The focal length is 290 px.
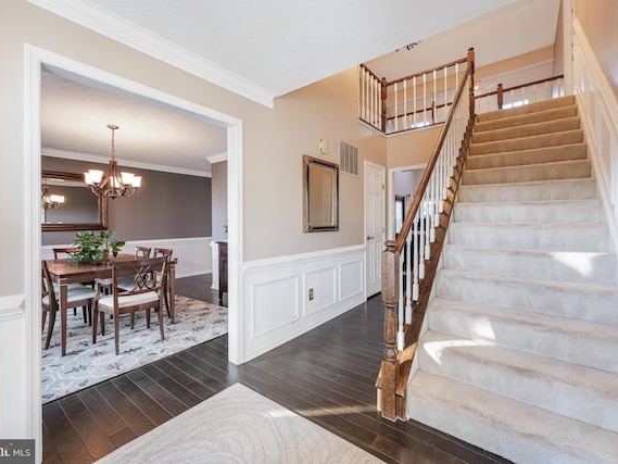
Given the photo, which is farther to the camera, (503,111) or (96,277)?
(503,111)

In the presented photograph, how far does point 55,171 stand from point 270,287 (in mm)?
4756

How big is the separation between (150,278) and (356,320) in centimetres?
243

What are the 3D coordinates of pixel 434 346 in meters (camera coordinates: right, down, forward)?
(0.81, 0.74, 1.85)

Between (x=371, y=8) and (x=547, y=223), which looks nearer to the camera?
(x=371, y=8)

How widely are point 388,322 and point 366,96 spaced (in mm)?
3810

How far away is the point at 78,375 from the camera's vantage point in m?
2.24

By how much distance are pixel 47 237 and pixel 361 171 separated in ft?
17.5

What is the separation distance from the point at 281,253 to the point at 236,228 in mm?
601

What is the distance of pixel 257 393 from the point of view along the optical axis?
201 centimetres

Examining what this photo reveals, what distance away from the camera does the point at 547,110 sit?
139 inches

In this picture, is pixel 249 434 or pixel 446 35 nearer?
pixel 249 434

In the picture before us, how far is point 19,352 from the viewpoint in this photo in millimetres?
1366

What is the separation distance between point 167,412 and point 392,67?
25.1 feet

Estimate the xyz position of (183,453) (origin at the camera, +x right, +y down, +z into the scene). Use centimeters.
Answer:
(-66, 116, 149)

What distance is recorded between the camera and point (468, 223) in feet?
8.50

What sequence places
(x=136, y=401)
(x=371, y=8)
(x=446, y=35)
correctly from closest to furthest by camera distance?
1. (x=371, y=8)
2. (x=136, y=401)
3. (x=446, y=35)

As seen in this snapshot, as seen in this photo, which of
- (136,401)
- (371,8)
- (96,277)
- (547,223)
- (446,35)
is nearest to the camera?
(371,8)

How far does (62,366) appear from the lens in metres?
2.36

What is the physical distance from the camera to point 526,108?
3909 mm

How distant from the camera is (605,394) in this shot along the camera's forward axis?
135 centimetres

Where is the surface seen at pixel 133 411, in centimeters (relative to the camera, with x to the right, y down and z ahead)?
(-113, 115, 183)

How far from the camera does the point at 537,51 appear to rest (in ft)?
20.1
